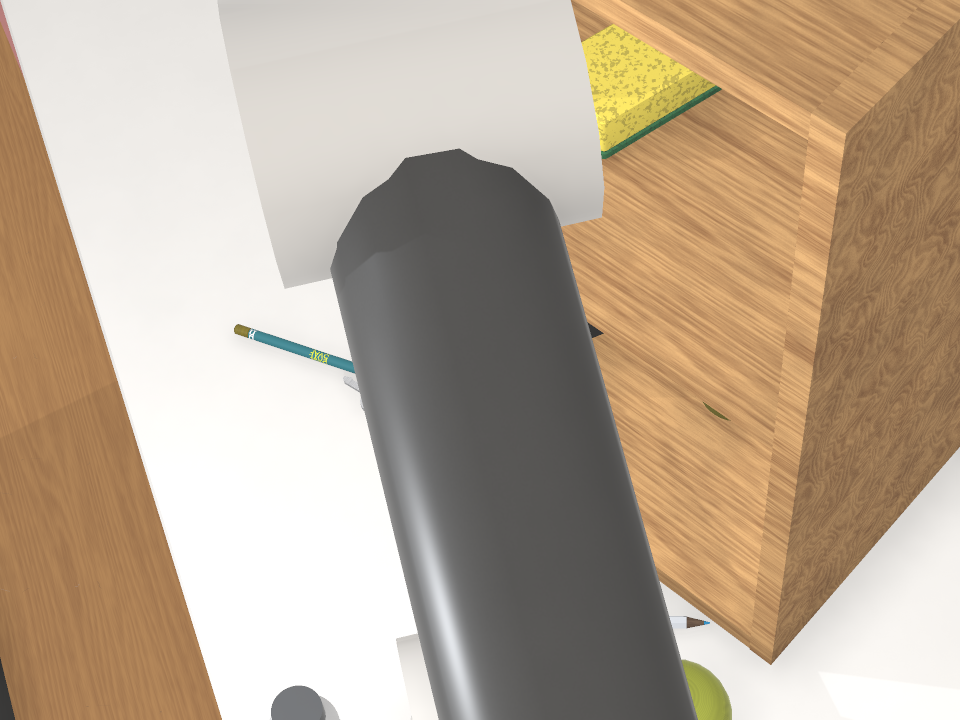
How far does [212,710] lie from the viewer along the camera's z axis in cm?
193.3

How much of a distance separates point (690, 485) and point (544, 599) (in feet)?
2.368

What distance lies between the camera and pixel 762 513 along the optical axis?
3.919ft

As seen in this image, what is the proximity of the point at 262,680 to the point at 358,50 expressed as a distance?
0.716m

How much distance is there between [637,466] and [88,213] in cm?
46.7

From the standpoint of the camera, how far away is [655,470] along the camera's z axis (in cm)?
121.7

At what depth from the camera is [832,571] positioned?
1142 mm

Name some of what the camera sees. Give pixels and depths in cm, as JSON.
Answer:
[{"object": "pen", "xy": [294, 348], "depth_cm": 130.3}]

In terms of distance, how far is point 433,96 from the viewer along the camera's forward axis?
52.8 centimetres

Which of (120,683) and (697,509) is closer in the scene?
(697,509)

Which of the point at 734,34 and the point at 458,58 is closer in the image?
the point at 458,58

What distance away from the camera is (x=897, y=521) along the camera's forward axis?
3.946ft

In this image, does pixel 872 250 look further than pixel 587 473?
Yes

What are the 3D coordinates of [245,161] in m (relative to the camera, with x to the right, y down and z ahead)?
(-0.177, -0.150, 1.407)

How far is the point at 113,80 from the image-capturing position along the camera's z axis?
57.56 inches

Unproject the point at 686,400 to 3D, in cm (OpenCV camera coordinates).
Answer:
(13.8, 2.7, 124.5)

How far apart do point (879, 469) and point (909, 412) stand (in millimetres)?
42

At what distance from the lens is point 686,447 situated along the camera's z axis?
4.019ft
